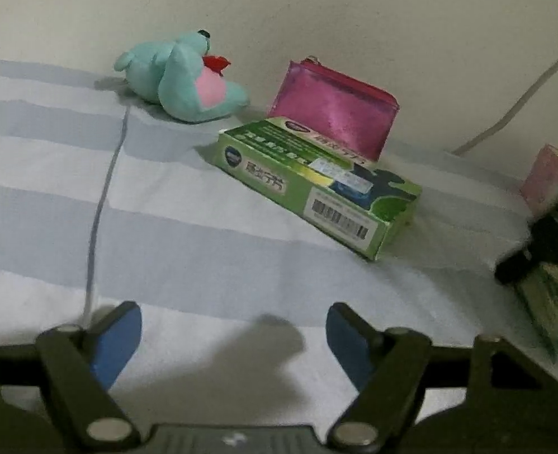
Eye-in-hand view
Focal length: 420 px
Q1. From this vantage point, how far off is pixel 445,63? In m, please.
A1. 0.408 meters.

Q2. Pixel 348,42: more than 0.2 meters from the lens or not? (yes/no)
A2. Yes.

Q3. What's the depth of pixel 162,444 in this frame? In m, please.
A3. 0.058 meters.

